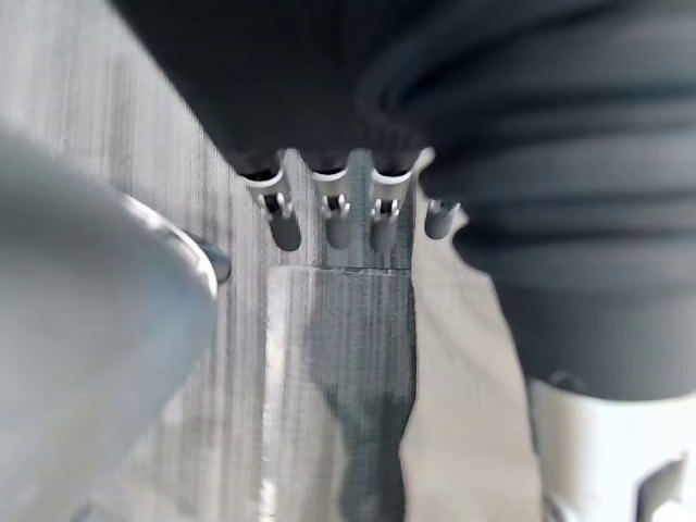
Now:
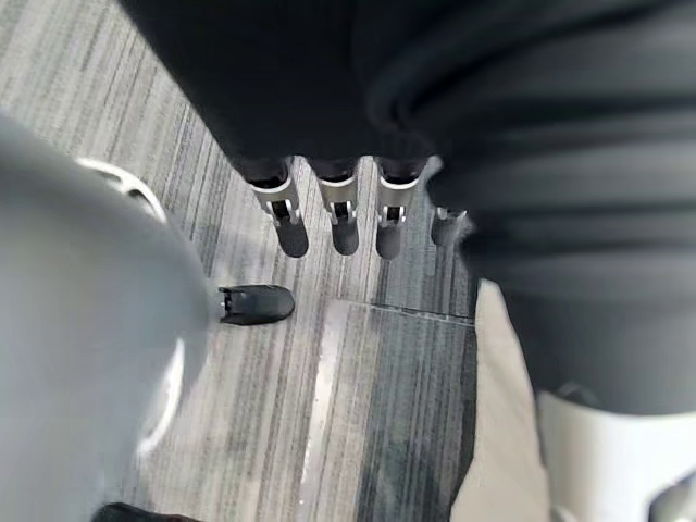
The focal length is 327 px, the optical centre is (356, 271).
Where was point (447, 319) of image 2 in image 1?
[389, 273]
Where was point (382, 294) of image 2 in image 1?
[323, 255]
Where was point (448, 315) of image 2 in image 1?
[390, 269]
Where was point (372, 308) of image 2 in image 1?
[315, 270]
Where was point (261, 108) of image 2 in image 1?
on the gripper
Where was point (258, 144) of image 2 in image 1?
on the gripper
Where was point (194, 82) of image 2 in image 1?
on the gripper
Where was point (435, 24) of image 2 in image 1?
on the gripper
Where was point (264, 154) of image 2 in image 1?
on the gripper
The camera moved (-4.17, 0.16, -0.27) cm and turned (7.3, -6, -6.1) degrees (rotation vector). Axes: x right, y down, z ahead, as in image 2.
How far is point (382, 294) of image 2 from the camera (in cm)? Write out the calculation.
Match in image 1: (323, 255)
Lens distortion: small
Corrected for the turn = (323, 255) rotated by (-7.3, 6, 6.1) degrees = (357, 295)
Disparity in x = 357 - 382 = -25 px
Pixels from centre = 357 - 356 = 1 px
Depth = (focal length * move right - pixels from centre * move ahead) / disparity = (327 * (-4.17) - 1 * (-0.27)) / (-25) = (-1363.59 - (-0.27)) / (-25) = -1363.32 / (-25) = 54.5 cm
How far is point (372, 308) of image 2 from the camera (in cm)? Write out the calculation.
Match in image 1: (315, 270)
Lens distortion: small
Corrected for the turn = (315, 270) rotated by (-7.3, 6, 6.1) degrees = (347, 309)
Disparity in x = 347 - 372 = -25 px
Pixels from centre = 347 - 356 = -9 px
Depth = (focal length * move right - pixels from centre * move ahead) / disparity = (327 * (-4.17) - (-9) * (-0.27)) / (-25) = (-1363.59 - 2.43) / (-25) = -1366.02 / (-25) = 54.6 cm
